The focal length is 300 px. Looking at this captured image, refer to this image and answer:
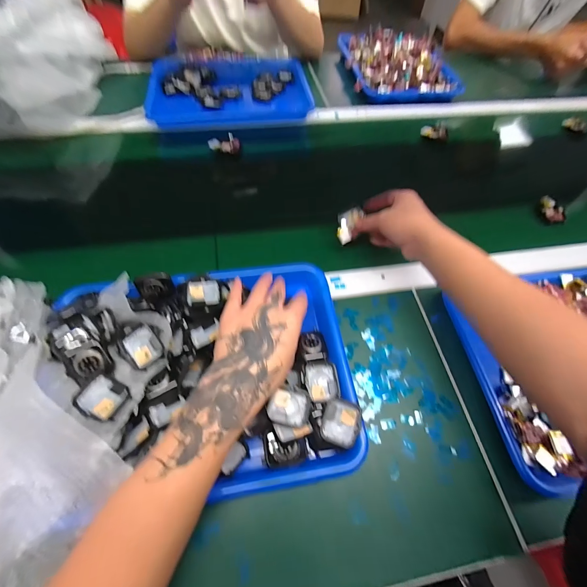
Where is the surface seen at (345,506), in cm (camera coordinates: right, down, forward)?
(5.5, 22.5, 31.9)

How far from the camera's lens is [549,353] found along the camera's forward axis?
25.4cm

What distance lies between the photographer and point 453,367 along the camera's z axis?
0.373 m

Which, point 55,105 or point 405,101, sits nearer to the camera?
point 55,105

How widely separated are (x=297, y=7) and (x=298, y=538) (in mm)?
931

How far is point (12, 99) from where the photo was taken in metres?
0.493

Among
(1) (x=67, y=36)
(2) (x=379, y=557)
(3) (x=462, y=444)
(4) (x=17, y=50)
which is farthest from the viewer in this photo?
(1) (x=67, y=36)

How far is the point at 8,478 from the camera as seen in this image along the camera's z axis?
0.812 ft

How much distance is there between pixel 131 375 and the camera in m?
0.314

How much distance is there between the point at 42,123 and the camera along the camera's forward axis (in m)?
0.538

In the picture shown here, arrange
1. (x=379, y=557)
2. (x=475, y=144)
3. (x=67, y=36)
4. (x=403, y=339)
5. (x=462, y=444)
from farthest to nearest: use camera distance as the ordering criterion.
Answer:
(x=475, y=144), (x=67, y=36), (x=403, y=339), (x=462, y=444), (x=379, y=557)

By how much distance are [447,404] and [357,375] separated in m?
0.108

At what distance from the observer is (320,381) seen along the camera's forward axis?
1.138 feet

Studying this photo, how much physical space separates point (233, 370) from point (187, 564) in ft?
0.614

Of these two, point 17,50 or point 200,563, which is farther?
point 17,50

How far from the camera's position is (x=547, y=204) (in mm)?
525

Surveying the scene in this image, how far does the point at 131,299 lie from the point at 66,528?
22.9 centimetres

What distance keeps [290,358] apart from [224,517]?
17.4cm

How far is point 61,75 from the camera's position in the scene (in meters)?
0.598

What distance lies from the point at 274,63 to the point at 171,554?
88.0 centimetres

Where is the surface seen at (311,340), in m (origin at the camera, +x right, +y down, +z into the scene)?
(0.022, 0.057, 0.365)

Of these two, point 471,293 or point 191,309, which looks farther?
point 191,309

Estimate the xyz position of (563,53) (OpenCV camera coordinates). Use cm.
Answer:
(64.9, -57.7, 72.6)
